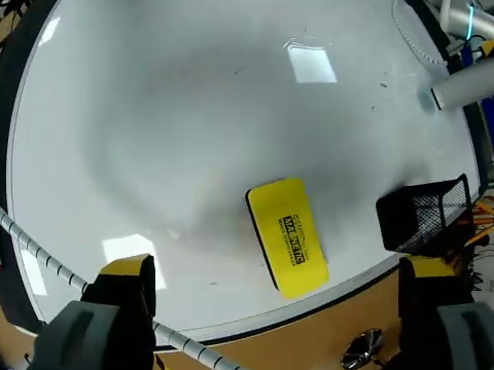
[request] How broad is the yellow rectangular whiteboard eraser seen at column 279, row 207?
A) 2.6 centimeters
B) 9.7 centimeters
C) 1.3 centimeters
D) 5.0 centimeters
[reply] D) 5.0 centimeters
